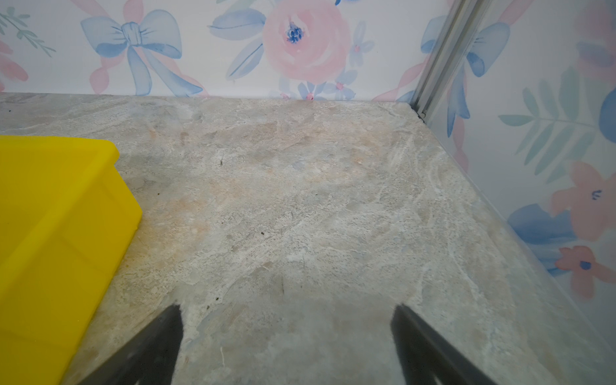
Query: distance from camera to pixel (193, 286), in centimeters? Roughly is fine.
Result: around 18 centimeters
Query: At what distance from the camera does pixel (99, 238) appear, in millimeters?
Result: around 151 millimeters
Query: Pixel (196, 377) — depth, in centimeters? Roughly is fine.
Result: around 14 centimeters
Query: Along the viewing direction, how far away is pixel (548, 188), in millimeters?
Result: around 280 millimeters
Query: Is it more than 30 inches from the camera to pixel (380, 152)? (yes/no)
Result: no
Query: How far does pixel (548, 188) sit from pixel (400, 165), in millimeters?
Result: around 160 millimeters
